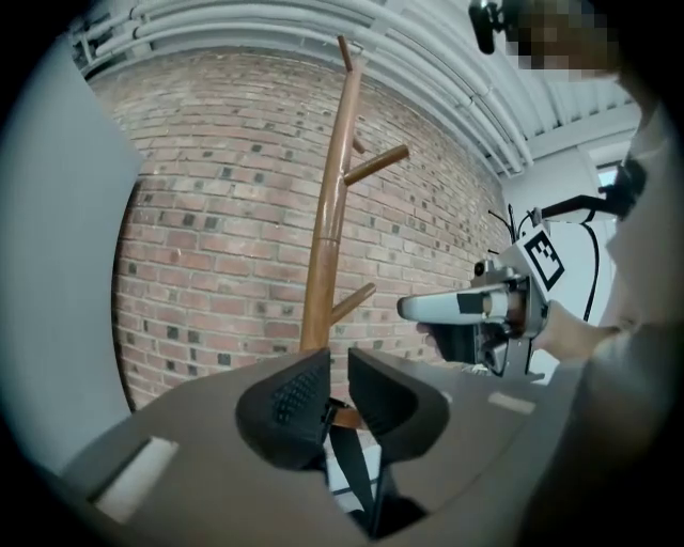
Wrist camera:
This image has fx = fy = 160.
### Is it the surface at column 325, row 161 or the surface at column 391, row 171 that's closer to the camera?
the surface at column 325, row 161

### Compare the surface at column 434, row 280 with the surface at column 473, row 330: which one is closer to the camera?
the surface at column 473, row 330

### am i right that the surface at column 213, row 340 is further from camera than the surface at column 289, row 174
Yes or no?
no

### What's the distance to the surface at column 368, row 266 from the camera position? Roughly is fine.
577 mm

